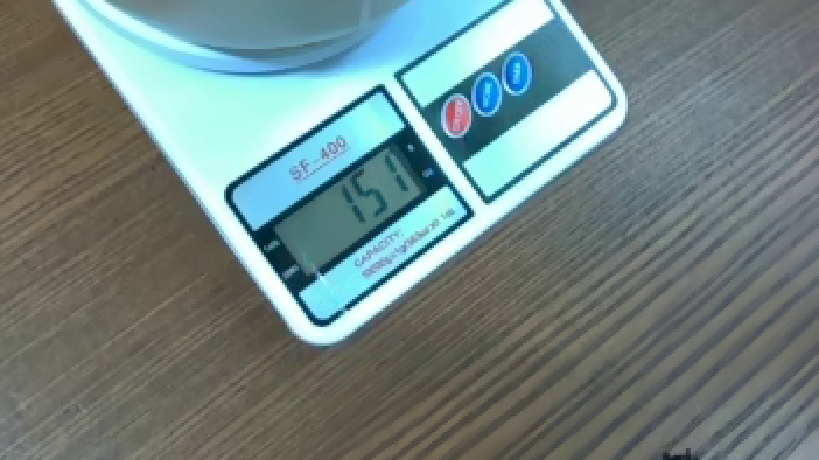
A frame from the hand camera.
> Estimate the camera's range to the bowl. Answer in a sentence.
Seen from the camera, the bowl lies at a depth of 7.3 in.
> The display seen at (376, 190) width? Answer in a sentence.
In reality, the display seen at (376, 190) is 0.8 in wide.
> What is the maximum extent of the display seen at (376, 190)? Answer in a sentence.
Measured end to end, the display seen at (376, 190) is approximately 1.9 in.
